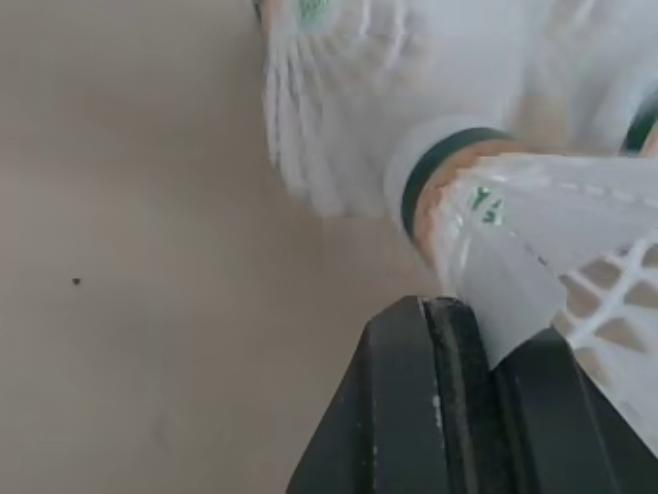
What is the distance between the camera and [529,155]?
115 mm

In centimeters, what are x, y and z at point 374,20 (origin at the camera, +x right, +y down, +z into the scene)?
(1.1, -5.5, 18.0)

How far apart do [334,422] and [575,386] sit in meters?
0.023

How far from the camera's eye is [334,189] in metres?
0.170

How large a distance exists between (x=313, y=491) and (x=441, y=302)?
2.7 cm

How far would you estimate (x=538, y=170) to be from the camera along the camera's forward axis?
0.365 feet

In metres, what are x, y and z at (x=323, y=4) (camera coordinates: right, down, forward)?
(-0.001, -0.059, 0.182)

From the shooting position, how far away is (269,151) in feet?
0.595

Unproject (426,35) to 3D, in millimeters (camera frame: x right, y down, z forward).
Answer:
(24, -52, 181)

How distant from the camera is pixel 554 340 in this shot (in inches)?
2.91

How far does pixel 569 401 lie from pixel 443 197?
0.049 meters

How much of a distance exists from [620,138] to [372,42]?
0.218ft

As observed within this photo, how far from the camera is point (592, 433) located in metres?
0.063

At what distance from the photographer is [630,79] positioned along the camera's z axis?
19.1 cm

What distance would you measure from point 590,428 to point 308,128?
120mm

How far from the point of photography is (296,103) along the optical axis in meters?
0.174

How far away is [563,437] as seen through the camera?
0.062 m

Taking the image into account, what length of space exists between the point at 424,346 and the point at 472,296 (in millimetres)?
14
